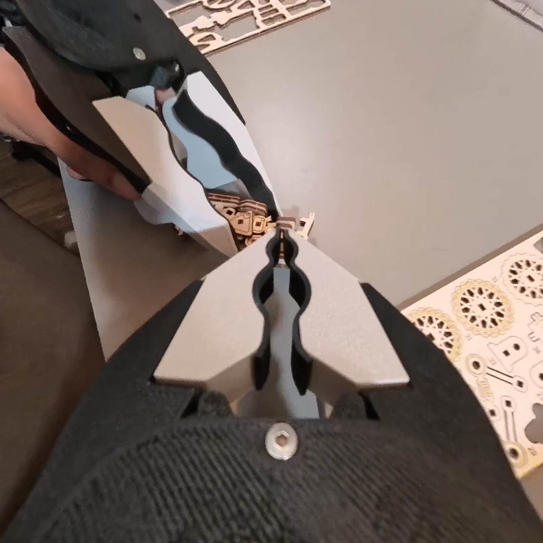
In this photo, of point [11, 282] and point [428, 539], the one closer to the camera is point [428, 539].
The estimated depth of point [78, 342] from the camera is one hundred eighty-nine millimetres.
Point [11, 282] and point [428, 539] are two hundred fifty-three millimetres apart.
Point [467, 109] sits two hundred two millimetres from the camera.
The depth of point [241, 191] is two hundred three millimetres.
